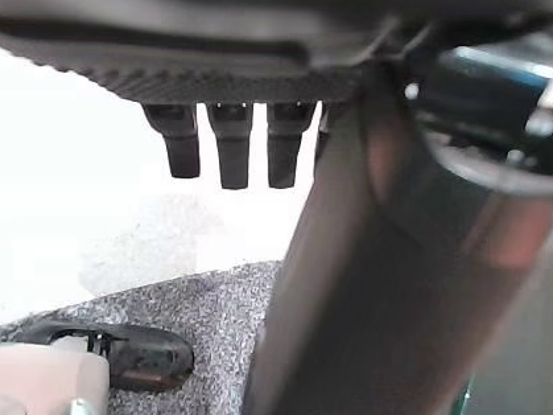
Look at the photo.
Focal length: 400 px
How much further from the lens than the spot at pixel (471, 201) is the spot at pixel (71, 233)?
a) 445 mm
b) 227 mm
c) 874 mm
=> a) 445 mm
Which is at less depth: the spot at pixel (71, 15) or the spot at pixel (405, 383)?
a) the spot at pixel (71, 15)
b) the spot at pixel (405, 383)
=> a) the spot at pixel (71, 15)
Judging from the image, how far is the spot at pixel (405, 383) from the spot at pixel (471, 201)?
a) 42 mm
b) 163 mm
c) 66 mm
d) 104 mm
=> a) 42 mm
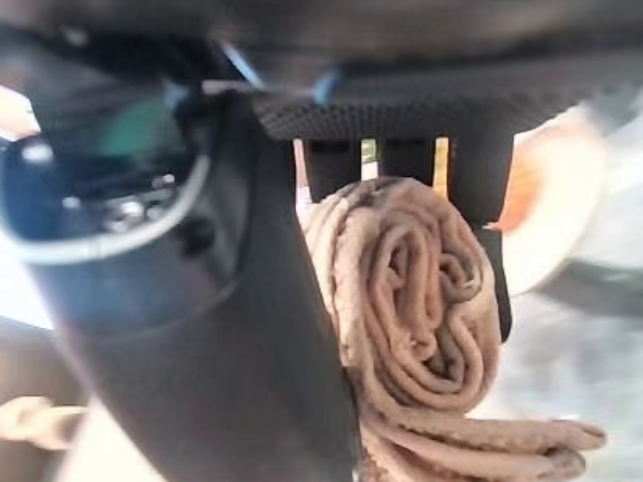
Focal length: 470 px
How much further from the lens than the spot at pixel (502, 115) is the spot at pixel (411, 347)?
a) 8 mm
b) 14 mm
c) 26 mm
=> c) 26 mm
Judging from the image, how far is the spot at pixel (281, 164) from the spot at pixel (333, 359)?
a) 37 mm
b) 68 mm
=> a) 37 mm
